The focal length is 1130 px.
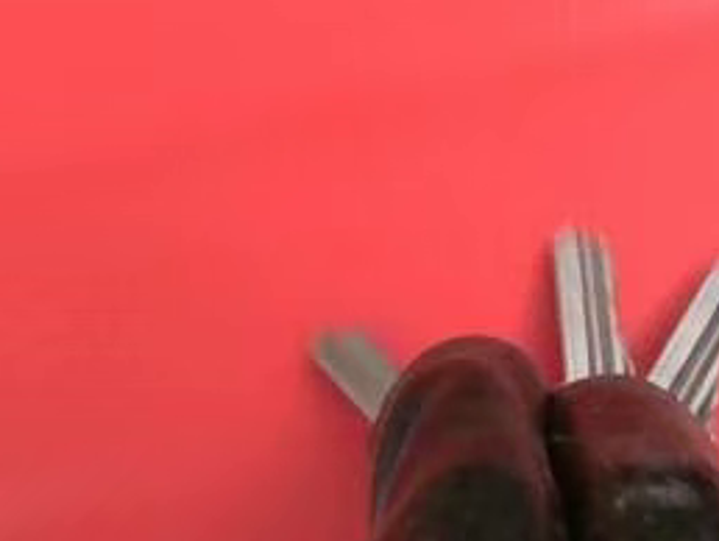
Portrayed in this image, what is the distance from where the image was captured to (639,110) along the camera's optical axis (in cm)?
13.4

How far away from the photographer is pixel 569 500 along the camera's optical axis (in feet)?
0.222

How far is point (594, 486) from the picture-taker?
0.218 ft

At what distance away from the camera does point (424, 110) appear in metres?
0.136

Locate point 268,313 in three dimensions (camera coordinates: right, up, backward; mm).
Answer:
(-10, -5, -127)

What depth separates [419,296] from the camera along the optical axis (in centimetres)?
12.7

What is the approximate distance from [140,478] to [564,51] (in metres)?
0.071

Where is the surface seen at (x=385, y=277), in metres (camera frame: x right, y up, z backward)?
(0.003, -0.001, -0.128)

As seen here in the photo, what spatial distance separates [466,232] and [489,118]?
1.5 centimetres

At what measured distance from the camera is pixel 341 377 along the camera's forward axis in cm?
12.1

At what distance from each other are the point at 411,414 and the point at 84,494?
5.4cm

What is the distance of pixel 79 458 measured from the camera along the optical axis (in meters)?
0.124

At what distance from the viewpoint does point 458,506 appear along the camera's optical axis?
62 mm

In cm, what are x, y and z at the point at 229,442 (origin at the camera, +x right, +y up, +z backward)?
(-1.4, -1.9, -12.2)

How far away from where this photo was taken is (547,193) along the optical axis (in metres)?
0.130

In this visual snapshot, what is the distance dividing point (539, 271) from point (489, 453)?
6.1 centimetres
